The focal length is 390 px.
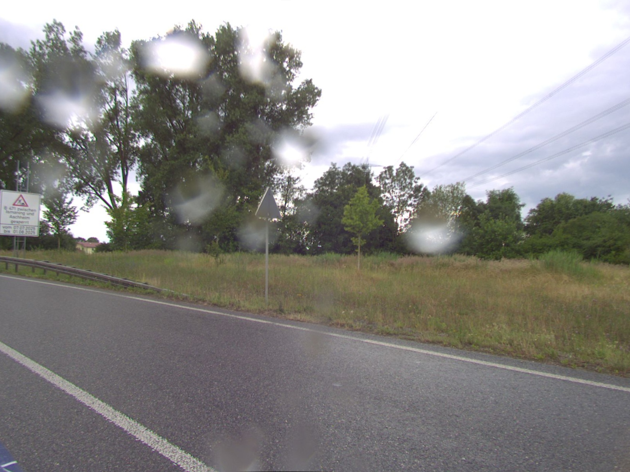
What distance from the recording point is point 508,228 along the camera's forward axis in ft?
99.8

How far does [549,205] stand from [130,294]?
137ft

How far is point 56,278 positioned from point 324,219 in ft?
88.2

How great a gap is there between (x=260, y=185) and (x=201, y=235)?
35.1ft

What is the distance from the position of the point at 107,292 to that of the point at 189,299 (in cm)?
341

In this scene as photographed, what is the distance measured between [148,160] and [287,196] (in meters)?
28.5

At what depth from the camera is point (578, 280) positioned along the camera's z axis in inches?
729

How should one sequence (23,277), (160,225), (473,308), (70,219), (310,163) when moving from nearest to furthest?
(473,308)
(23,277)
(70,219)
(160,225)
(310,163)

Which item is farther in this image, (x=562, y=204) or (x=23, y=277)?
(x=562, y=204)

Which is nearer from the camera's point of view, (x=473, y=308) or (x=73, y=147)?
(x=473, y=308)

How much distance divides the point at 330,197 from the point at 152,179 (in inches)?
917

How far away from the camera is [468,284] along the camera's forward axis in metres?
17.0

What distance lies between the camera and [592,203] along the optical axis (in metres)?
37.8

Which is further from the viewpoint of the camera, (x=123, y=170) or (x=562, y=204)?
(x=123, y=170)

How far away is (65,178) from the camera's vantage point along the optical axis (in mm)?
58488

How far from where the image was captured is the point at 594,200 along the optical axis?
138ft

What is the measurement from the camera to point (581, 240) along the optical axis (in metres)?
30.5

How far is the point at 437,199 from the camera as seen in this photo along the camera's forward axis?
133 feet

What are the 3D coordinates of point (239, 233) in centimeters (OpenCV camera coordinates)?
(-812, -31, 4179)

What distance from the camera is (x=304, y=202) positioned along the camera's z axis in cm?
4581

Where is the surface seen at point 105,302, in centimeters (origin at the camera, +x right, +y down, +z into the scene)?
(-518, 161, 941)

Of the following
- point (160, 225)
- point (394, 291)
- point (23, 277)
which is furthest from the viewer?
point (160, 225)

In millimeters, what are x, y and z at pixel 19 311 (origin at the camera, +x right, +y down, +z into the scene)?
(-6406, 1591, 8104)
